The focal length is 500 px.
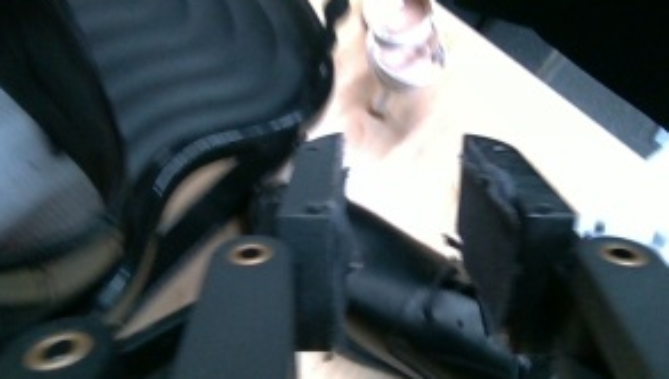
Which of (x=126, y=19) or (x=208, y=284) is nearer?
(x=208, y=284)

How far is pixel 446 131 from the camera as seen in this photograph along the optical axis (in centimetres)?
46.8

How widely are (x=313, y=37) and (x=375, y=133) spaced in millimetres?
148

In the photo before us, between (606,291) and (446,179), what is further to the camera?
(446,179)

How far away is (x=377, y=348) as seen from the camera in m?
0.305

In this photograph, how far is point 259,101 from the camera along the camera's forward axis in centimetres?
29.4

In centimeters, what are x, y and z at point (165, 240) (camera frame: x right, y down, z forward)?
(-11.4, 3.4, 34.2)

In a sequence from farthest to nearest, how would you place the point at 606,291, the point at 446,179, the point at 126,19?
1. the point at 446,179
2. the point at 126,19
3. the point at 606,291

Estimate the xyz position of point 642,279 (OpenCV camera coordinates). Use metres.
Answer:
(0.041, 0.012, 0.064)

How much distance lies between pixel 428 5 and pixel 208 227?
0.316 m

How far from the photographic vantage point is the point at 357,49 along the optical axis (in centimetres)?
49.3

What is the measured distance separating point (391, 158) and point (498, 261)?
35.6 centimetres

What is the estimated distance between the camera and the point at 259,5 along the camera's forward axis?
0.315 meters

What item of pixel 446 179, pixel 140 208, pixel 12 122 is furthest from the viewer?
pixel 446 179

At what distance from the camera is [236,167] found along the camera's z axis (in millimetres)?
383

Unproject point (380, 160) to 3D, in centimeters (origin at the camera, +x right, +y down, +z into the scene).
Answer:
(4.0, -2.5, 43.2)

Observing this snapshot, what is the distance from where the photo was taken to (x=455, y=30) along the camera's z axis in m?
0.547

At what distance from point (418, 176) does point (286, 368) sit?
391mm

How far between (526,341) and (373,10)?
45.3 centimetres

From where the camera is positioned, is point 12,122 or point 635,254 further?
point 12,122

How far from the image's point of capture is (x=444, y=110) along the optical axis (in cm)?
48.1

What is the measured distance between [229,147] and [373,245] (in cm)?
10.7

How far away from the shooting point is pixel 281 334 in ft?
0.190
